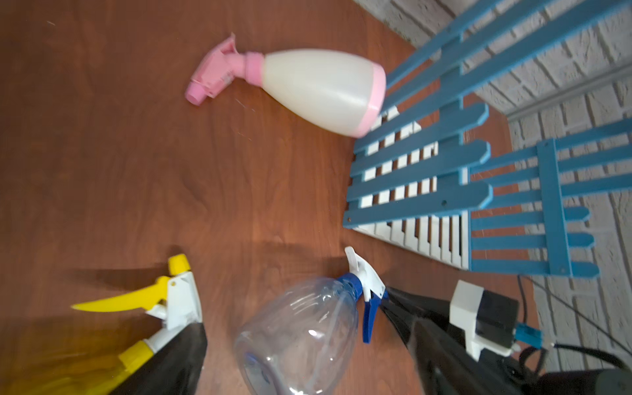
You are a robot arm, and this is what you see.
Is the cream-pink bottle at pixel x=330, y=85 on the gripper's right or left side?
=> right
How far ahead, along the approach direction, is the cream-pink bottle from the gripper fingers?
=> about 20.8cm
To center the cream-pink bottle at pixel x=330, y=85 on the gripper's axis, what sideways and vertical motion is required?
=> right 2.1cm / up 8.7cm
